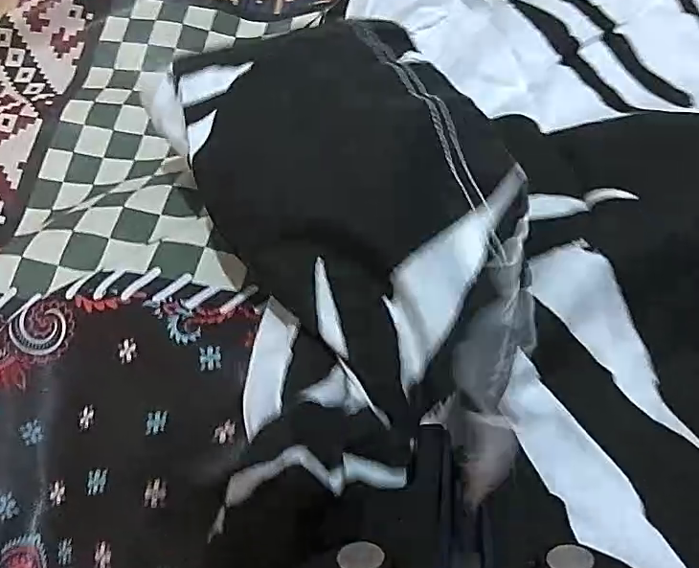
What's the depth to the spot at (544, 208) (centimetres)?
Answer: 14 centimeters
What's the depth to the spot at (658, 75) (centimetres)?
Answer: 16 centimeters
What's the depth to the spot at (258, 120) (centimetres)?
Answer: 16 centimeters
